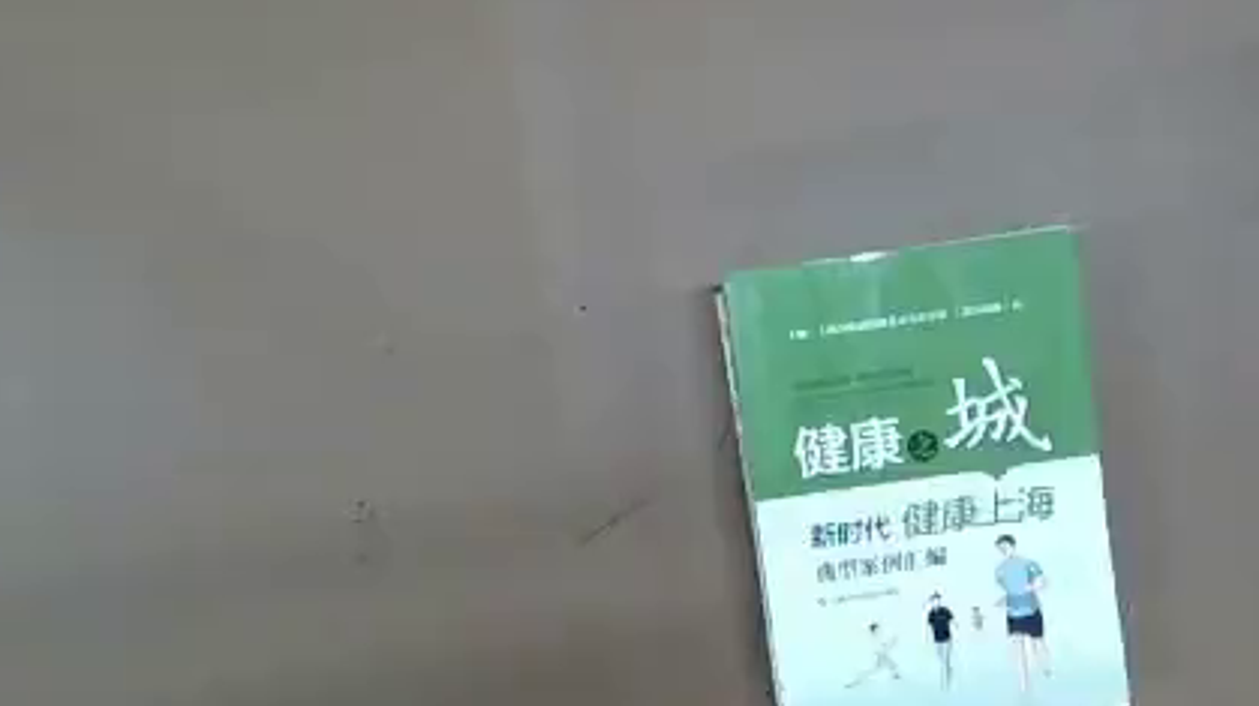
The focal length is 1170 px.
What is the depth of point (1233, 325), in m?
0.62
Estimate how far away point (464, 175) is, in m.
0.60
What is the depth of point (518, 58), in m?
0.60
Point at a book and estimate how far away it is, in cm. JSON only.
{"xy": [911, 386], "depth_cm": 57.1}
